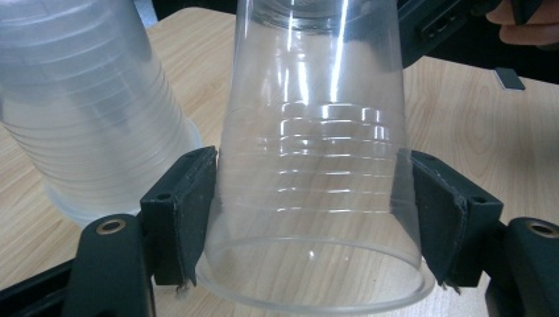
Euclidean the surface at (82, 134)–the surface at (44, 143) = 0.5 inches.
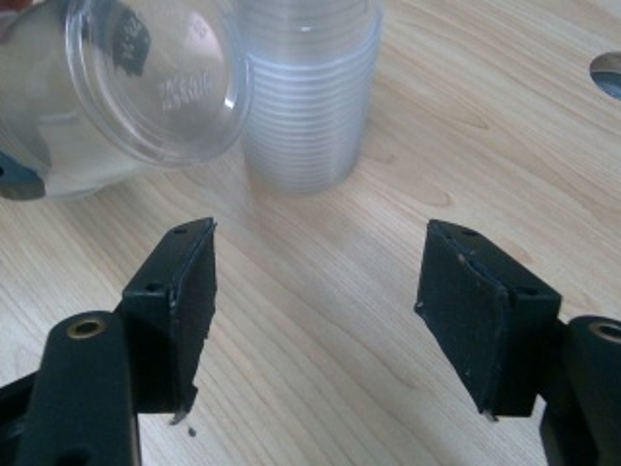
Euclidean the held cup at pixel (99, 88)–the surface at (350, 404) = 6.5 inches.
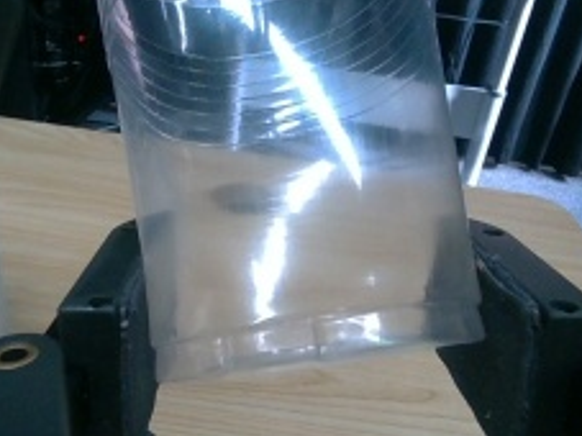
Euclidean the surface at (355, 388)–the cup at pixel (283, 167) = 7.7 inches.
